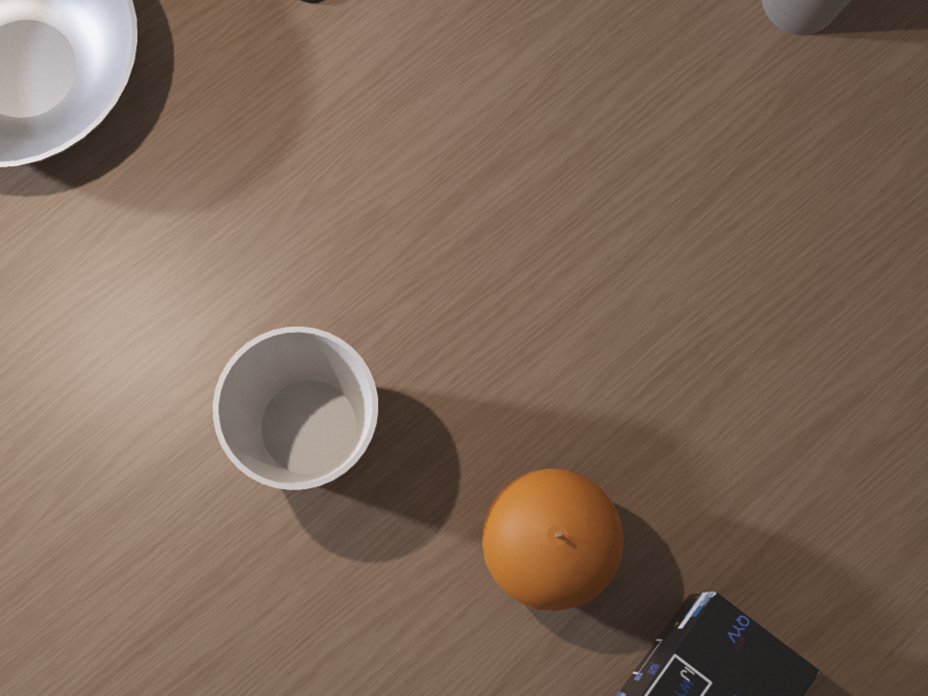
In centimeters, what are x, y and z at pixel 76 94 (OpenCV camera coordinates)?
(-23.3, -15.3, 82.4)

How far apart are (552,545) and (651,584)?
0.312 feet

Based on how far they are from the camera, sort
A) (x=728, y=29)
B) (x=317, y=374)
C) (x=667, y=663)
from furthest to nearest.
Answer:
(x=728, y=29) → (x=317, y=374) → (x=667, y=663)

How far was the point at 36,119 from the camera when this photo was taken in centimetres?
82.1

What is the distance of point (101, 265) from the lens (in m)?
0.808

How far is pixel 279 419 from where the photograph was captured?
0.787m

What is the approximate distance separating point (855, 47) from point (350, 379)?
14.74 inches

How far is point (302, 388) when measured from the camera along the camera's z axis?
2.596 feet

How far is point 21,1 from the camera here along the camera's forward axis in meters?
0.834

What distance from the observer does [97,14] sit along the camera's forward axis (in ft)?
2.703

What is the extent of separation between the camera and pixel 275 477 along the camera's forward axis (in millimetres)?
729

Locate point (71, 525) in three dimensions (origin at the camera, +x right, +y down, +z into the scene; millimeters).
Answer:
(-223, 101, 778)

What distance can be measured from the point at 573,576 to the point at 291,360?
7.69 inches

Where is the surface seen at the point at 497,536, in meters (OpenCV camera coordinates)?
(0.018, 0.099, 0.723)

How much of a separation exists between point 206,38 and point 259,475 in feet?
0.951

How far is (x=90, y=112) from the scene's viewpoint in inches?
31.92

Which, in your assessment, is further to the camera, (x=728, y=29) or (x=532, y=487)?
(x=728, y=29)

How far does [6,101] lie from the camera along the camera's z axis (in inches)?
32.40

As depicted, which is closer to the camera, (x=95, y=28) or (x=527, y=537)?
(x=527, y=537)

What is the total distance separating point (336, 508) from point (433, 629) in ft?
0.287

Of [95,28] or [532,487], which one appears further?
[95,28]

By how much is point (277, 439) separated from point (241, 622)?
0.342 ft

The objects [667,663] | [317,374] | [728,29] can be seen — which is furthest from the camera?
[728,29]
